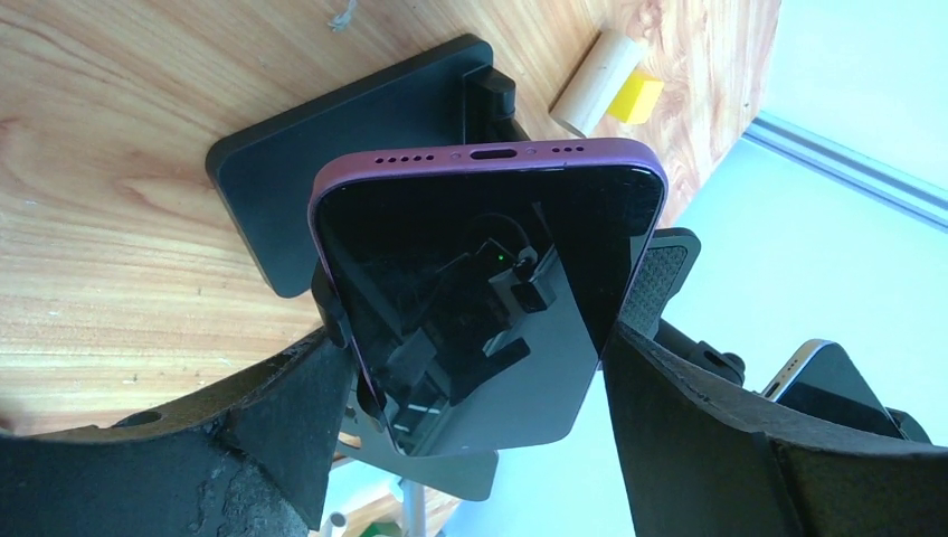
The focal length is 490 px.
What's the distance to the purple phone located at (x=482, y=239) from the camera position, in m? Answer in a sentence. Relative to the camera, the purple phone located at (x=482, y=239) sits at a depth of 0.101 m.
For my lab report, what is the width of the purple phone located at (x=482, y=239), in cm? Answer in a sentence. Side to side, the width of the purple phone located at (x=482, y=239) is about 6.8 cm.
